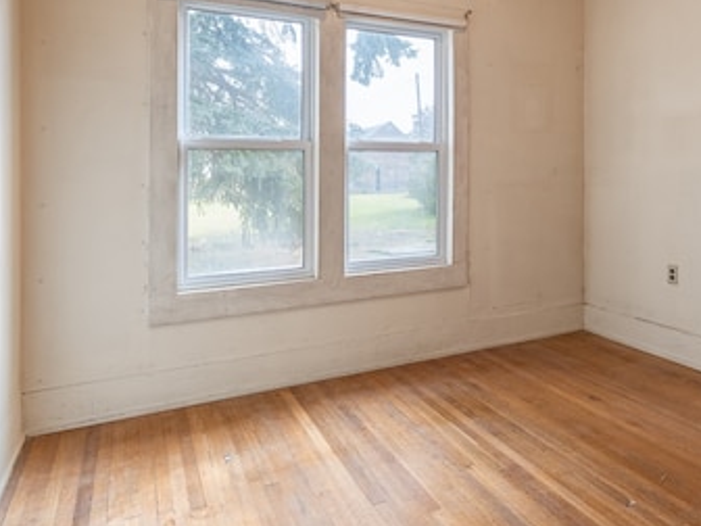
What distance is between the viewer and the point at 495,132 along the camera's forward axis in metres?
3.29

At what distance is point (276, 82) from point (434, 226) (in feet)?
4.21

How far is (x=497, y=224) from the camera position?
3.38 metres

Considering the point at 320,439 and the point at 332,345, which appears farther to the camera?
the point at 332,345

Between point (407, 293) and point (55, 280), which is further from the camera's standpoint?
point (407, 293)

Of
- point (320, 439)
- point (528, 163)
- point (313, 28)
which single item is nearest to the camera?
point (320, 439)

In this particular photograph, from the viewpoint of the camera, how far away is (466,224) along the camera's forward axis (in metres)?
3.29

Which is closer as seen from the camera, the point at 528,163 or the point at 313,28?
the point at 313,28

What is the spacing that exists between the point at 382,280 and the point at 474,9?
70.7 inches

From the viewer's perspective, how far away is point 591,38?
3.38 metres

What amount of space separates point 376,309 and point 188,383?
41.1 inches

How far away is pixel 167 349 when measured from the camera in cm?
278

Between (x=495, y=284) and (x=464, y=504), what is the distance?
5.91ft

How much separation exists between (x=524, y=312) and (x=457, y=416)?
127 cm

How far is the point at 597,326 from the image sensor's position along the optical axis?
3582mm

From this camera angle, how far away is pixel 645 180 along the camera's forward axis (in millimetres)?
3115

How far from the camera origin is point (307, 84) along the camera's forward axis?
2.91 m

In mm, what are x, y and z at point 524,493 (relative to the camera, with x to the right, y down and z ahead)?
(627, 801, 1883)

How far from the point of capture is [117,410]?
2.72 meters

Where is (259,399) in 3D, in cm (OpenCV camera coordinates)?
(-42, 67, 286)

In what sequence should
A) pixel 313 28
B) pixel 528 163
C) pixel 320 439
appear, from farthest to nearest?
pixel 528 163 → pixel 313 28 → pixel 320 439

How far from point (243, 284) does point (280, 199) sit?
1.61 ft

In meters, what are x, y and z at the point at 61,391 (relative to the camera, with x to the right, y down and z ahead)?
(-1.24, 0.55, 2.64)
